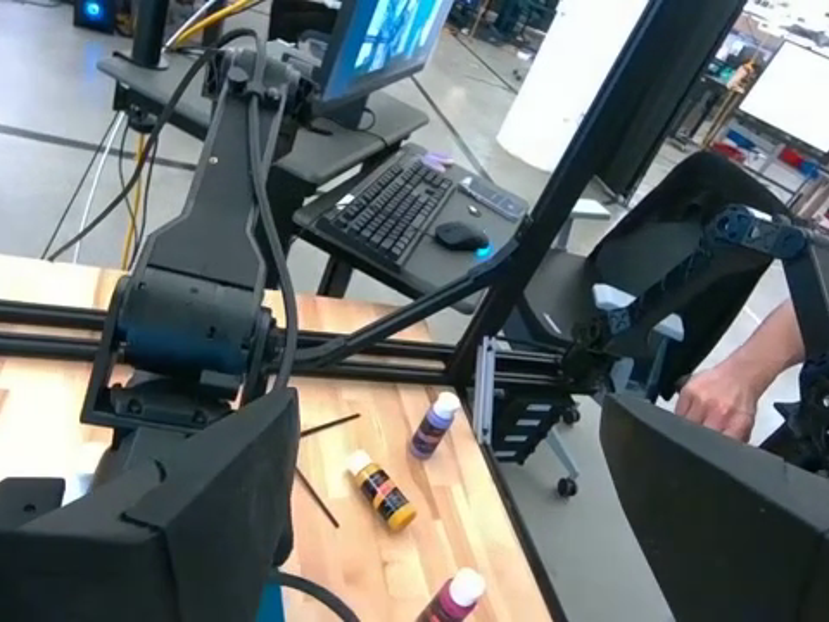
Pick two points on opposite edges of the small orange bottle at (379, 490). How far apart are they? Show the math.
True size ~ 10.2 cm
Opposite edges: (351, 455), (406, 523)
Size in pixels = sqrt((406 - 351)**2 + (523 - 455)**2) = 87 px
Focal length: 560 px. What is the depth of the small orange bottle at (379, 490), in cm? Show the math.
Depth = focal length * true size / size in pixels = 560 * 10.2 / 87 = 65.7 cm
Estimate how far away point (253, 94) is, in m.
0.355
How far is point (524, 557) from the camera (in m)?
0.667
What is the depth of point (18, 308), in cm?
65.6
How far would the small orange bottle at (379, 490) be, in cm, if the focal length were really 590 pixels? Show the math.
Depth = focal length * true size / size in pixels = 590 * 10.2 / 87 = 69.2 cm
